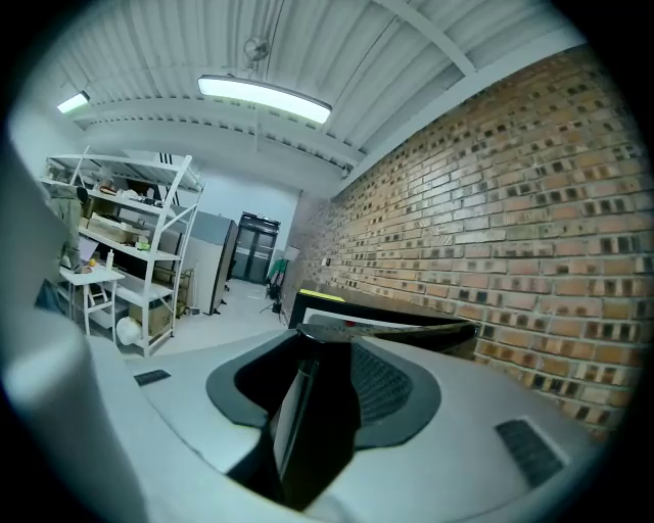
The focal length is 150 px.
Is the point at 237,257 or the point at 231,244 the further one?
the point at 237,257

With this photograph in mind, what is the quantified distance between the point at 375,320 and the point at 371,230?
1102 mm

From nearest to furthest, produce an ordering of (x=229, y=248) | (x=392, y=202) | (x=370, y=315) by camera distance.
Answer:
1. (x=370, y=315)
2. (x=392, y=202)
3. (x=229, y=248)

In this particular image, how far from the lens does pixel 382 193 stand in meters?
1.231

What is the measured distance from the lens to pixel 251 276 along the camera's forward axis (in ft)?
16.808

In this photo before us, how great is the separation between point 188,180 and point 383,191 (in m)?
2.031

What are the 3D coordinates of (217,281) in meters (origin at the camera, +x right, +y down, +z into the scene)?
(-1.930, 0.489, 2.450)

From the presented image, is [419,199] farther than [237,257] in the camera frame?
No

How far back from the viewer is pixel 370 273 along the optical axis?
115.0cm

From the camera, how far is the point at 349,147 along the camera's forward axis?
1791 millimetres

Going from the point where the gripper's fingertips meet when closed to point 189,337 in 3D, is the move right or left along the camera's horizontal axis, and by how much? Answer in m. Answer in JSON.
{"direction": "left", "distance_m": 1.767}

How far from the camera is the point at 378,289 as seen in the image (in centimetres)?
101.6

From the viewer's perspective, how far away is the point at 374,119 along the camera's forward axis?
129.9 cm

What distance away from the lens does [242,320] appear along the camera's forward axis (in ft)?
8.809

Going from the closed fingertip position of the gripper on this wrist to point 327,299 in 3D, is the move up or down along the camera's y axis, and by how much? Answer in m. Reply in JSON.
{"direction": "down", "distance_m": 0.025}

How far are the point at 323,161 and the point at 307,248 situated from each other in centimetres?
165.5

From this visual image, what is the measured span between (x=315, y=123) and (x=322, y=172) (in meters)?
0.722

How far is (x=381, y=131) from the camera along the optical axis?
141.2 cm

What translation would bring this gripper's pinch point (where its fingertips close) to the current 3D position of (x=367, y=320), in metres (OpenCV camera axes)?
(0.086, 0.067, 0.156)

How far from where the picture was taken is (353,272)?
1371mm

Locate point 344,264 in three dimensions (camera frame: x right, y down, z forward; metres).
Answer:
(0.212, 0.097, 1.549)

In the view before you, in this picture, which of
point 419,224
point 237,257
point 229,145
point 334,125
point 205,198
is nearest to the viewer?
point 419,224

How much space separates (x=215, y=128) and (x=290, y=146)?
1.200 metres

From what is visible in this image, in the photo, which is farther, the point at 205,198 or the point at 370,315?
the point at 205,198

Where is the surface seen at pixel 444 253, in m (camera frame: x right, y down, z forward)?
(0.587, -0.003, 0.643)

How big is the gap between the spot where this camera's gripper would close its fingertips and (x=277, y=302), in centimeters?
421.7

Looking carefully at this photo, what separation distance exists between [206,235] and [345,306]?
306.0 centimetres
